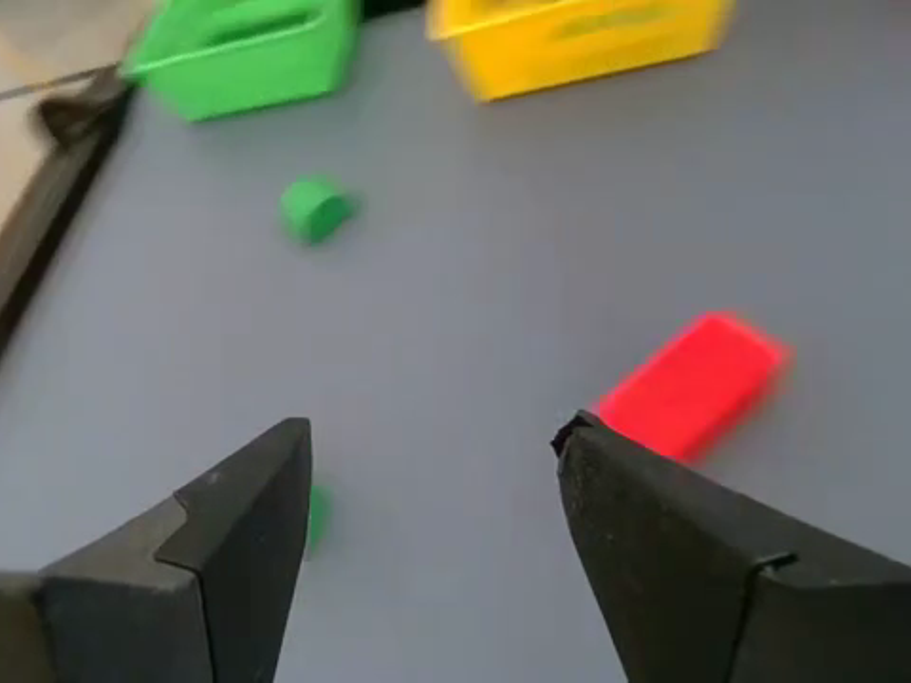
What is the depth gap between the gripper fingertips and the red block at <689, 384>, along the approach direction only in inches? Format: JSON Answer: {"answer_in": 3.7}
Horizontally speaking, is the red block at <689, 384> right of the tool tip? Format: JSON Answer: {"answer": true}
